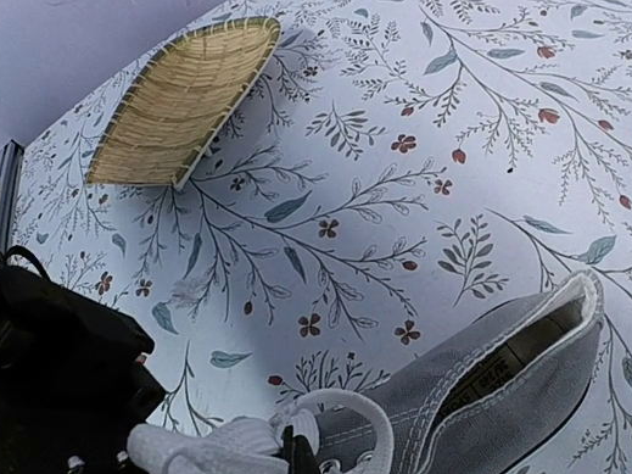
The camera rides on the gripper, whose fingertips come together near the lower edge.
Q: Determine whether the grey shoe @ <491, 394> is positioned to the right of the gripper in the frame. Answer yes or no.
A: Yes.
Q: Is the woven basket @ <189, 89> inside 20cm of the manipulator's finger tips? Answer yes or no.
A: No.
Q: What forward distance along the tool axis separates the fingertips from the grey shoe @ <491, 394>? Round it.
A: 3cm.
